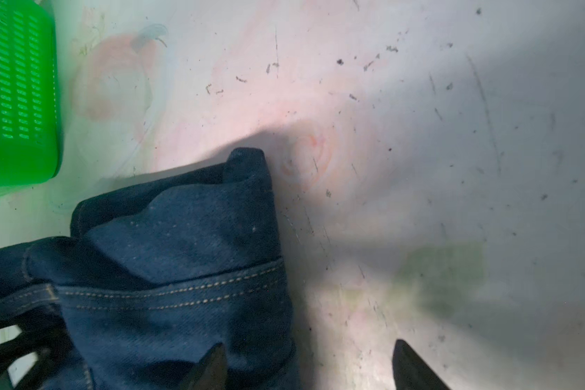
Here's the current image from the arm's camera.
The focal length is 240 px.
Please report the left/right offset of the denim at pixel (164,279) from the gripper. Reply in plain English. I need to move sideways to line up with the denim at pixel (164,279), and the move is 7.4 cm left.
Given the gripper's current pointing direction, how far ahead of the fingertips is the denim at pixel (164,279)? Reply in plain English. The gripper's remaining advance to be level with the denim at pixel (164,279) is 3.5 cm.
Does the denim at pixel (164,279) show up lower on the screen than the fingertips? No.
